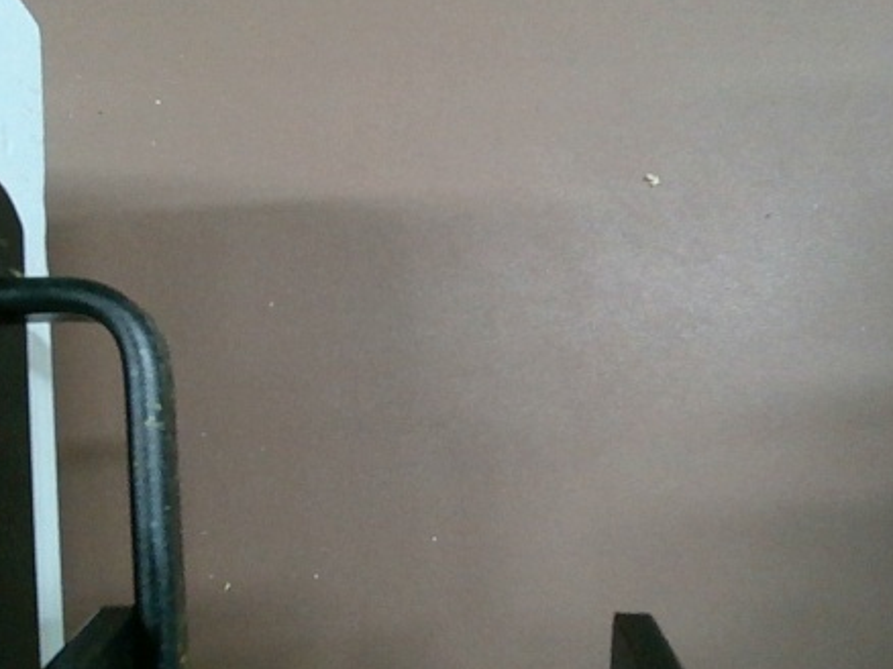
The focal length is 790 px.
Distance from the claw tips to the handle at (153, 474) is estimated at 2.4 in.
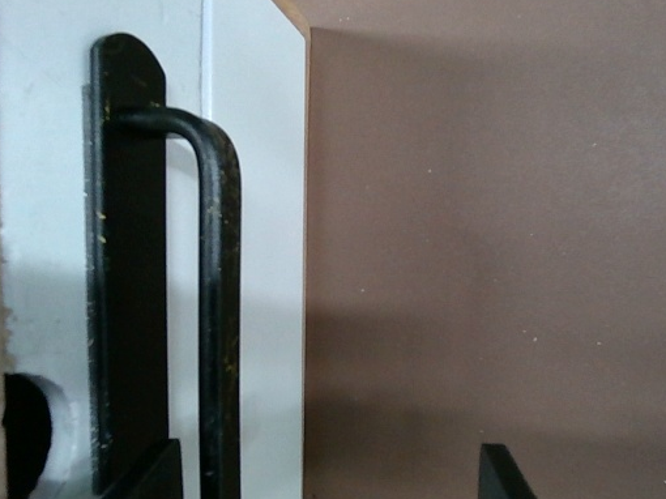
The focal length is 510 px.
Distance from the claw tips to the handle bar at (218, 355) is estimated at 2.4 in.
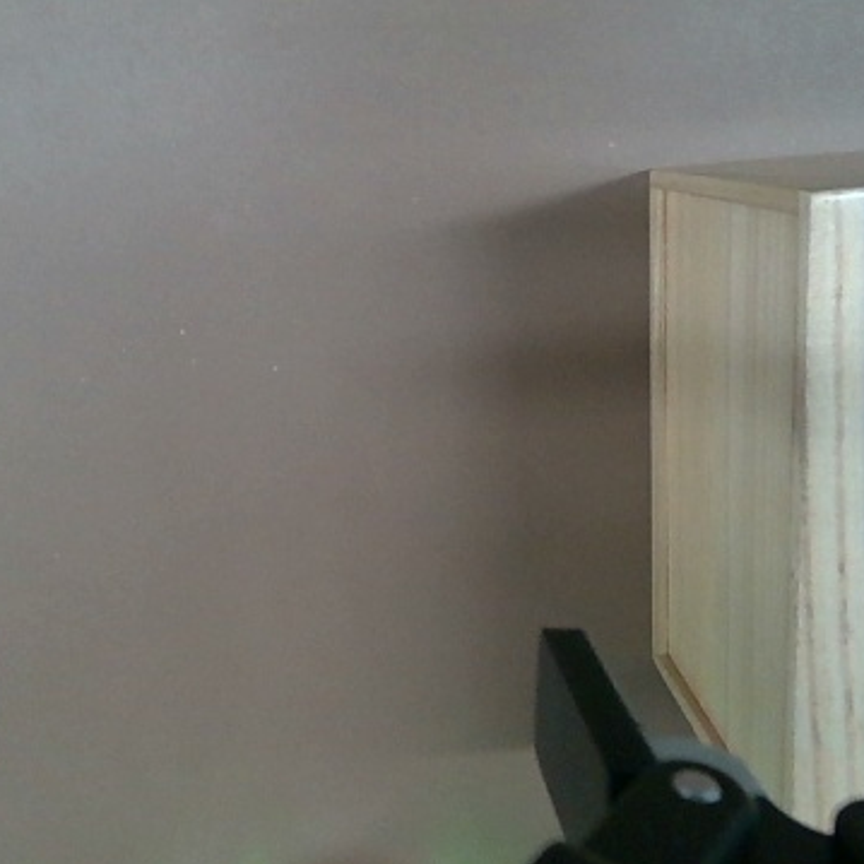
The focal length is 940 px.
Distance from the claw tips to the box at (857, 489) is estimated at 13.9 in.
